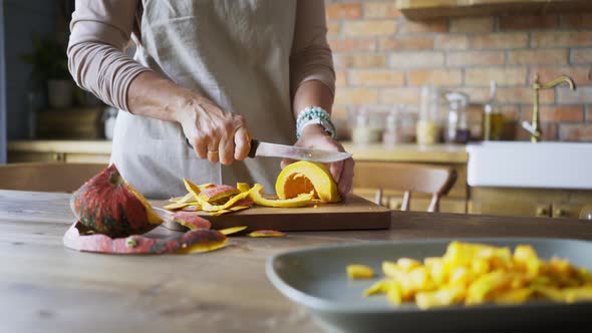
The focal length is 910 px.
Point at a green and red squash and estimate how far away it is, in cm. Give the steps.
Pixel: (112, 206)
Edge pixels: (76, 191), (160, 224)
Apparent size = sqrt((160 - 76)^2 + (224 - 191)^2) = 90 px
Physical size: about 13.7 cm
Distance = focal length * physical size / apparent size = 910 * 13.7 / 90 = 138.5 cm
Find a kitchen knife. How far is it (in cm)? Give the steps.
Pixel: (295, 152)
Edge pixels: (251, 147), (350, 156)
Apparent size = sqrt((350 - 251)^2 + (156 - 147)^2) = 99 px
Physical size: about 18.7 cm
Distance = focal length * physical size / apparent size = 910 * 18.7 / 99 = 171.9 cm
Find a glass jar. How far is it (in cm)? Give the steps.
Pixel: (428, 116)
Edge pixels: (425, 143), (430, 86)
Apparent size = sqrt((430 - 425)^2 + (143 - 86)^2) = 57 px
Physical size: about 21.5 cm
Distance = focal length * physical size / apparent size = 910 * 21.5 / 57 = 343.2 cm
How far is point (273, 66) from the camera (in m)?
2.068
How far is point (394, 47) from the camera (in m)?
3.498
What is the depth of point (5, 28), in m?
3.555
